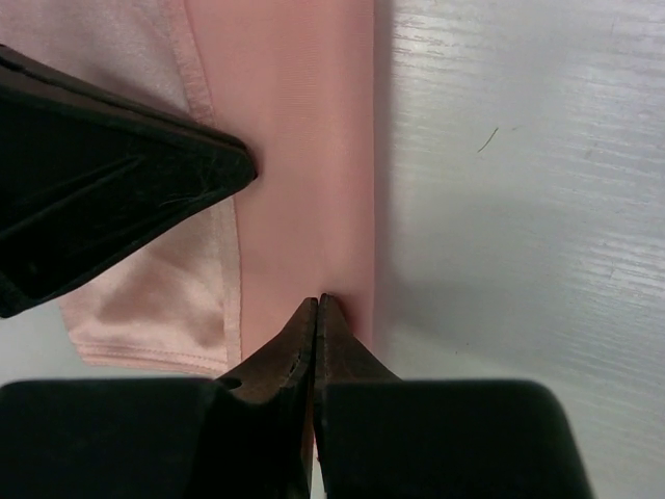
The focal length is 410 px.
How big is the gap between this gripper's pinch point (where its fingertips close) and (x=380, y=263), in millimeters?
27

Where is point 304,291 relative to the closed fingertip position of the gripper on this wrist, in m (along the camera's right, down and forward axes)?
(-0.007, -0.003, 0.017)

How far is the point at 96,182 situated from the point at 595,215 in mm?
149

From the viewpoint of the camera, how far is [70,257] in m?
0.13

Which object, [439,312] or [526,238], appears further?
[439,312]

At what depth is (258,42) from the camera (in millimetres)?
136

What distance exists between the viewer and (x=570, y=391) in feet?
0.47

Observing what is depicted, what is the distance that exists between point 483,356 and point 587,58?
0.10 m

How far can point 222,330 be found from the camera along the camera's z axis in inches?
7.40

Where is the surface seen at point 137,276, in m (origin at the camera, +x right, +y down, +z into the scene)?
(-0.092, 0.011, 0.190)

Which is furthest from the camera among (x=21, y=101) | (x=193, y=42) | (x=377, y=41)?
(x=193, y=42)

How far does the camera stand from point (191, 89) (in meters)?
0.15

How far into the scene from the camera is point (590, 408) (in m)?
0.14

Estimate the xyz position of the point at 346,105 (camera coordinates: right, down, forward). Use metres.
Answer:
(0.004, -0.048, 0.133)

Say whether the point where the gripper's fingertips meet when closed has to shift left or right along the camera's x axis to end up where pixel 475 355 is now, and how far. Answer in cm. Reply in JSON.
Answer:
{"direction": "right", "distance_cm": 5.7}

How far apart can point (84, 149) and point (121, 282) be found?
95 millimetres

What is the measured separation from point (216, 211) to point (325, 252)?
0.05m

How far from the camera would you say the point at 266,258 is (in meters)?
0.17

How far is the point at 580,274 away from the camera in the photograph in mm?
127

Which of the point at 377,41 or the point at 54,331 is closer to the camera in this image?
the point at 377,41

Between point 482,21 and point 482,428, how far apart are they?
116 mm

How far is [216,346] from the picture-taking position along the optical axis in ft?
0.63

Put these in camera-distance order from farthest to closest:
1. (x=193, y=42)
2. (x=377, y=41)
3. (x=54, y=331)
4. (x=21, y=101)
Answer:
(x=54, y=331) > (x=193, y=42) > (x=377, y=41) > (x=21, y=101)

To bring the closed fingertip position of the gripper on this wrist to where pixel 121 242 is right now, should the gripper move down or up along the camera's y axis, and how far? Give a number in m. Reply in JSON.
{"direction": "up", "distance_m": 0.022}

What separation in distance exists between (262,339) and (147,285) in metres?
0.06

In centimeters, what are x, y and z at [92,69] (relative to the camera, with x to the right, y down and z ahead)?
(-9.7, -7.4, 16.3)

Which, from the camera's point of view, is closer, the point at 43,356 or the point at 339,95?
the point at 339,95
